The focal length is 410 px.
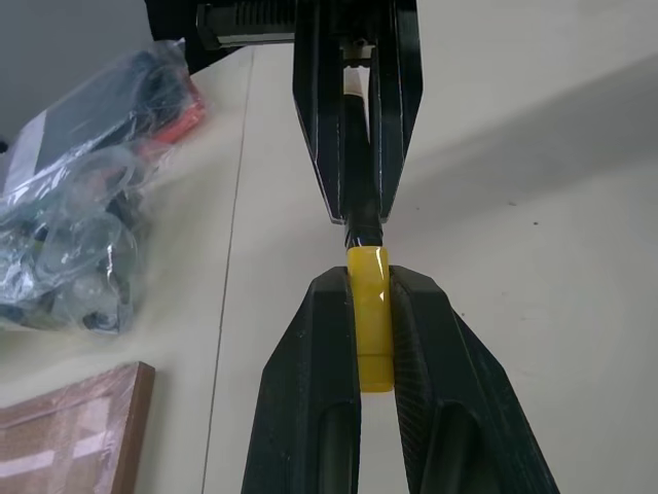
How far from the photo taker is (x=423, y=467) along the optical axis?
6.5cm

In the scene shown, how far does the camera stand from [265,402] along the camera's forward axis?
6.2 cm

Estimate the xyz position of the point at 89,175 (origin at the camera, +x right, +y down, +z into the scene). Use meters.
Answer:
(-0.214, -0.064, 0.354)

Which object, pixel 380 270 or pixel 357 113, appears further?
pixel 357 113

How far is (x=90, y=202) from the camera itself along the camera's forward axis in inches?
12.98

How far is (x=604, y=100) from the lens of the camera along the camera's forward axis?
0.255m

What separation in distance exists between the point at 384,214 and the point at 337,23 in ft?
0.202

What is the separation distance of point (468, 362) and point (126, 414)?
0.250 meters

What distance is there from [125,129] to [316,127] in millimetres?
398

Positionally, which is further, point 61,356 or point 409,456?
point 61,356

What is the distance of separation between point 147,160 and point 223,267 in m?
0.145

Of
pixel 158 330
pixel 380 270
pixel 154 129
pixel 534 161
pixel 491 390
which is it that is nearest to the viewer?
pixel 491 390

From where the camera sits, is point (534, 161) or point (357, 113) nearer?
point (357, 113)

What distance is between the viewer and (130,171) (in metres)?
0.346

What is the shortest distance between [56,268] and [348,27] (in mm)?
279

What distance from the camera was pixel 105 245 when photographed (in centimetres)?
29.9

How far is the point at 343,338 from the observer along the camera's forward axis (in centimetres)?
6.9

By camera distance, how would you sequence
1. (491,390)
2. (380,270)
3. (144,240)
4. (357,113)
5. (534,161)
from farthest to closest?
(144,240) → (534,161) → (357,113) → (380,270) → (491,390)

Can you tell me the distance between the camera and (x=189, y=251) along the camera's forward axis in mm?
340

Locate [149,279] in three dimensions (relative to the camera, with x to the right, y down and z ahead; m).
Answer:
(-0.153, 0.027, 0.338)

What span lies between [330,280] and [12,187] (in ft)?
1.683

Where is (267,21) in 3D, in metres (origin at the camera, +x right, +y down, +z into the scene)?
(-0.023, -0.081, 0.143)

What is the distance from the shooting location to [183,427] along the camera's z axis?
241 mm
